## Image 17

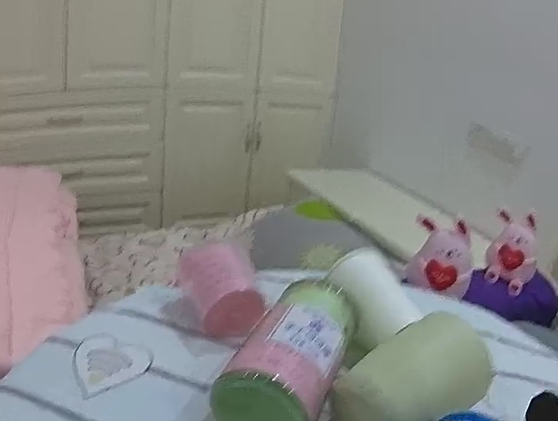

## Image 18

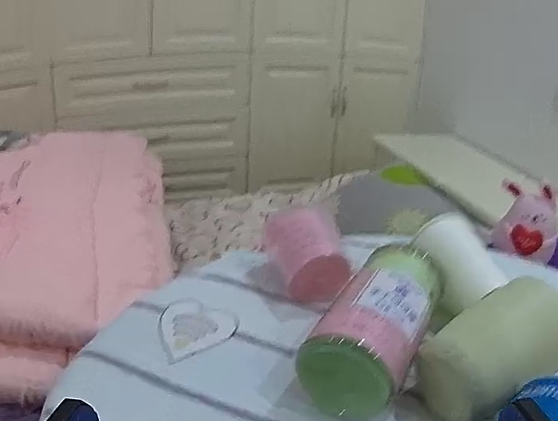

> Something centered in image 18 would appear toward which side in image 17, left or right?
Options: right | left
left
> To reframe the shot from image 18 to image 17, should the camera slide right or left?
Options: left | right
right
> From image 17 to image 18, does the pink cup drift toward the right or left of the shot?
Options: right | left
right
